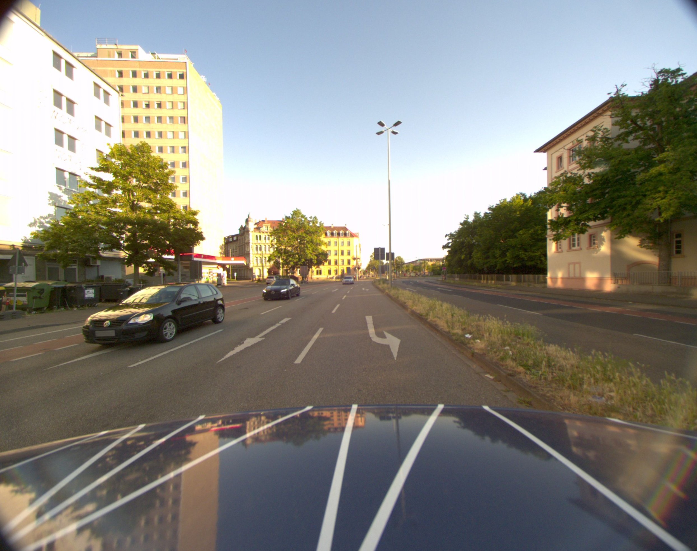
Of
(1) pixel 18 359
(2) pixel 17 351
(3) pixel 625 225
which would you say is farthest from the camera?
(3) pixel 625 225

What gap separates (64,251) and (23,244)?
2.56 m

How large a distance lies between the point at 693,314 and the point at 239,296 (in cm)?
2726

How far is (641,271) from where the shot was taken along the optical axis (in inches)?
660

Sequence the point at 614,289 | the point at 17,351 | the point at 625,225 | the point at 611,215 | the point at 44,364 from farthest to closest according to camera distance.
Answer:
the point at 614,289 → the point at 611,215 → the point at 625,225 → the point at 17,351 → the point at 44,364

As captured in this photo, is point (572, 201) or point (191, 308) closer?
point (191, 308)

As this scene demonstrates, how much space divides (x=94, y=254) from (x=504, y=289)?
1285 inches

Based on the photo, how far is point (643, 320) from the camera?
8.25 metres

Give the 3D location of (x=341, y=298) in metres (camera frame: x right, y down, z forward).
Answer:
(-0.51, 1.63, 18.07)

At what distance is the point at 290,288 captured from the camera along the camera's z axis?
58.1ft

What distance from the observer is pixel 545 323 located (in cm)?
796

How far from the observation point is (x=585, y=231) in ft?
55.4

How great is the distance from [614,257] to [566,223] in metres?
4.08

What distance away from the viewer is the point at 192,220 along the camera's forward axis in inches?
770

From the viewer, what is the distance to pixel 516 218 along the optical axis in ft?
102

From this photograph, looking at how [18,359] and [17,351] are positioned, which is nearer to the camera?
[18,359]

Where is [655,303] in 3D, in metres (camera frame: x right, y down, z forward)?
(15.32, 1.39, 12.26)

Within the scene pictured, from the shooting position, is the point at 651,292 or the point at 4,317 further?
the point at 651,292

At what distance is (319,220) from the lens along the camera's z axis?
2319 inches

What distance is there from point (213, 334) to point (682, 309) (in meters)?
18.8

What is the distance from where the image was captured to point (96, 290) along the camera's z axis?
1475 centimetres

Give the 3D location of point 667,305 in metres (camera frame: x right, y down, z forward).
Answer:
(15.10, 1.40, 11.62)

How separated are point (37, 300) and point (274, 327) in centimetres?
1330
